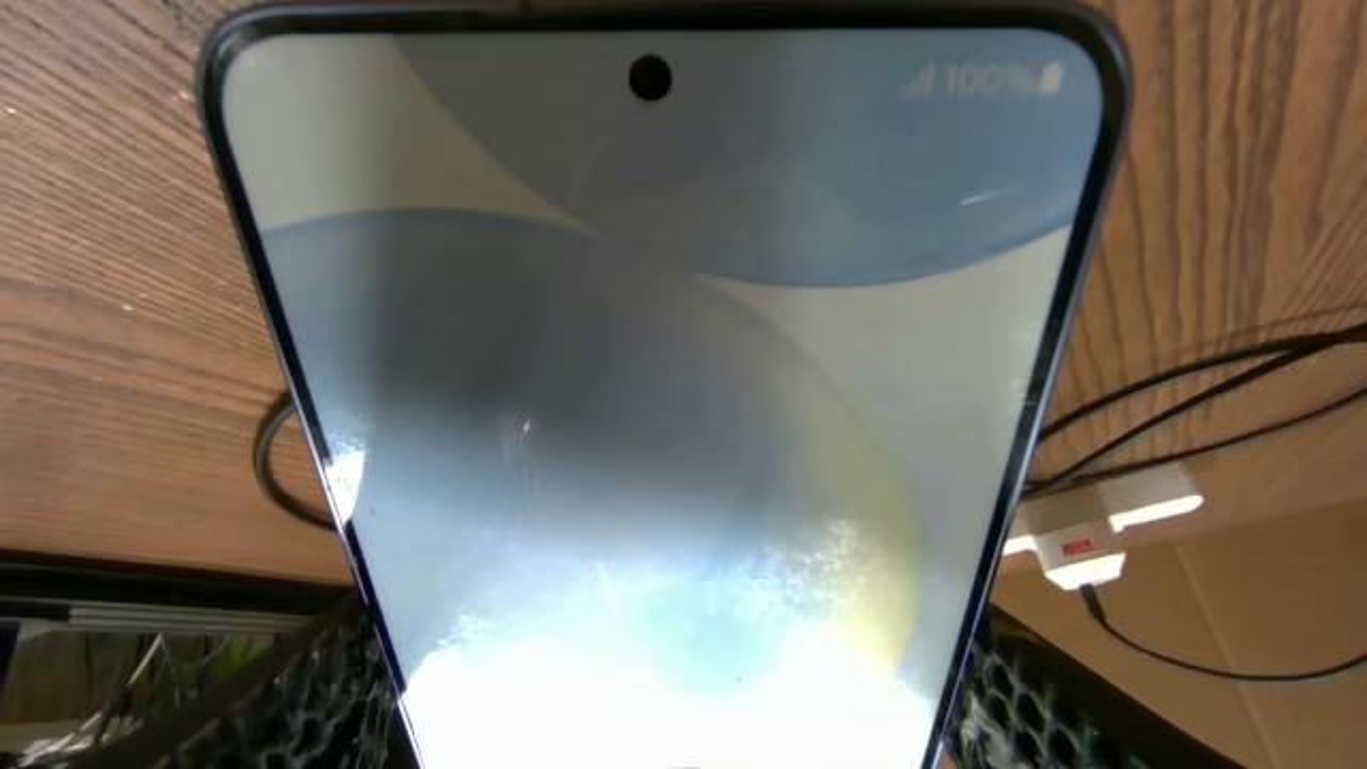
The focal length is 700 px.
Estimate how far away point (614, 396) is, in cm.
6.6
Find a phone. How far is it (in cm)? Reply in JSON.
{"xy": [667, 246], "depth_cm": 5.8}
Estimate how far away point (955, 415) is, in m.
0.066
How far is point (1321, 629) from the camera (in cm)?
69.8
